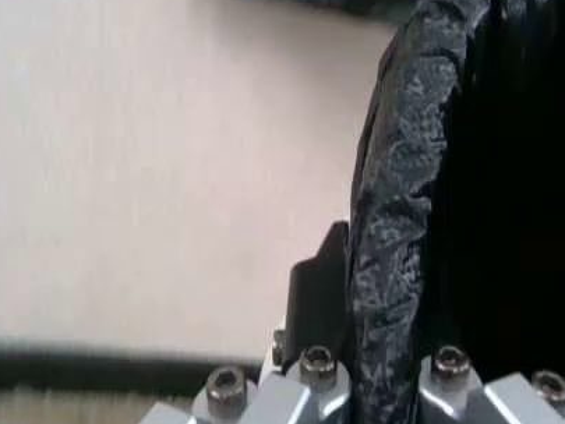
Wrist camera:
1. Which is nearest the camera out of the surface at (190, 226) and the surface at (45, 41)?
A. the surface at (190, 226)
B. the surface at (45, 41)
B.
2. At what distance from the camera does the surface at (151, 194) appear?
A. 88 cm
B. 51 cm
B.
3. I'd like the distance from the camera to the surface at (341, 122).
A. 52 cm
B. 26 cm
A.
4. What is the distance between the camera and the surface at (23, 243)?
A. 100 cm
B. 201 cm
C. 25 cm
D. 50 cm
D.
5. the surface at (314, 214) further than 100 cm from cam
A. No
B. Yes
A.
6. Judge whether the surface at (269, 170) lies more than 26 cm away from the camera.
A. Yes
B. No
A.
